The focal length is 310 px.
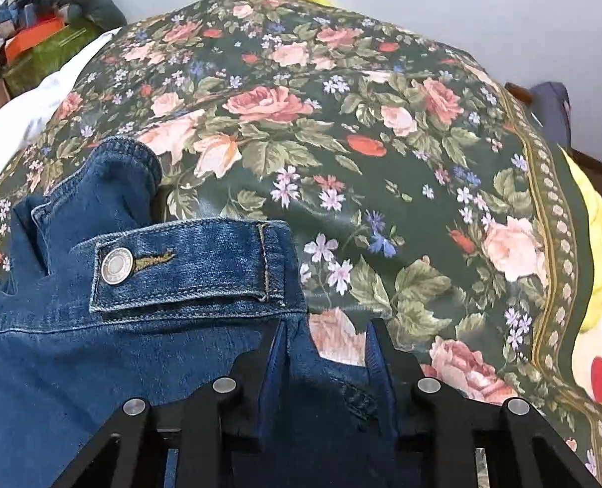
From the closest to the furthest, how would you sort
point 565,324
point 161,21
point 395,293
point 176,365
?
point 176,365
point 395,293
point 565,324
point 161,21

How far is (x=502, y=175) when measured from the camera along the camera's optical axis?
22.4cm

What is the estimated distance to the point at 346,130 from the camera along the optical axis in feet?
0.678

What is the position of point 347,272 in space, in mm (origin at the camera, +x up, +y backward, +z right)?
(-14, -146, 22)

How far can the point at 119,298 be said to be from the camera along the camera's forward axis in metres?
0.105

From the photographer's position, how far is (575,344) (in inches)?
7.09

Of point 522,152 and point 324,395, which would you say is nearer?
point 324,395

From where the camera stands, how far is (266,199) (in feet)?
0.498

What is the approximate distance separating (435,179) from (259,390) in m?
0.192

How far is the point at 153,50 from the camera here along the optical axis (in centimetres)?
38.5

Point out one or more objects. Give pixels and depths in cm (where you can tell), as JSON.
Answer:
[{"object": "jacket", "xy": [48, 350]}, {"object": "bedspread", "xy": [347, 136], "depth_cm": 19.8}]

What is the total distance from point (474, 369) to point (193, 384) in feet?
0.393

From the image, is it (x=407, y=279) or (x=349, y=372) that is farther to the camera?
(x=407, y=279)

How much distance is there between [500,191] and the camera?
0.217 meters

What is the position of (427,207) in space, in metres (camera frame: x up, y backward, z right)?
(0.023, -0.180, 0.079)

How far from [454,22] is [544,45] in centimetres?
41.6

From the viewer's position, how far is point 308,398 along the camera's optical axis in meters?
0.105

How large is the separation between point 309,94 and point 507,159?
19.0cm
